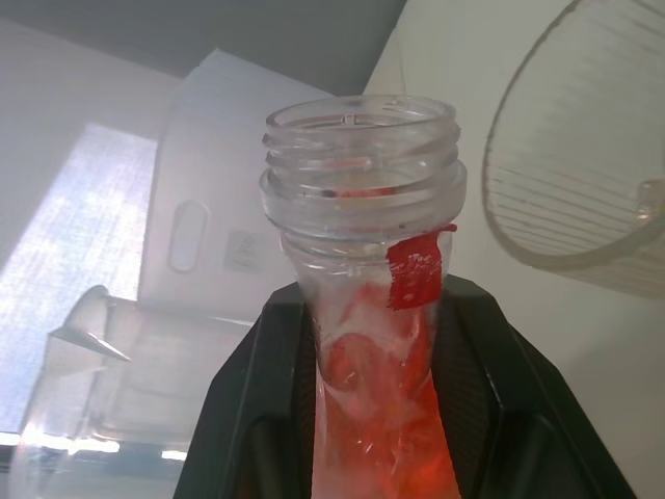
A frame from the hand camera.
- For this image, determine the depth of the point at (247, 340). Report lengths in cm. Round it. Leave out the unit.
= 7
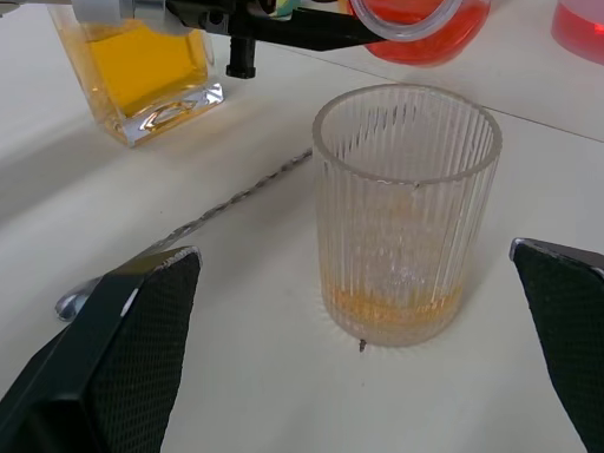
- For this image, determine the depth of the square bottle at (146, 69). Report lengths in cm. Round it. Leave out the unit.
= 31
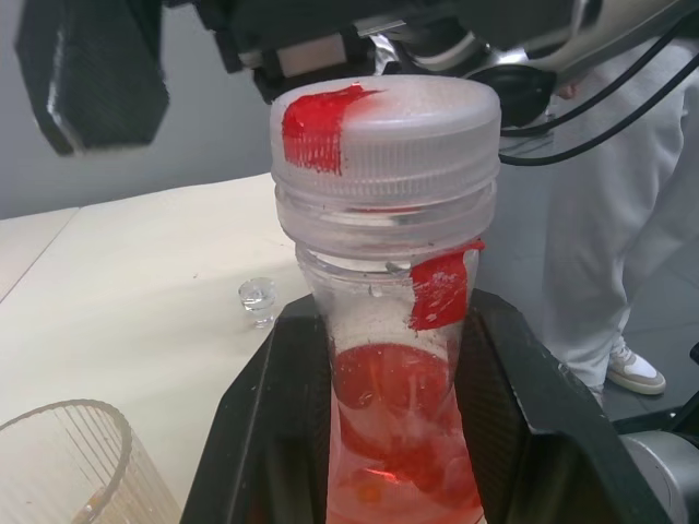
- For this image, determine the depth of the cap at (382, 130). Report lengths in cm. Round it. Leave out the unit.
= 6
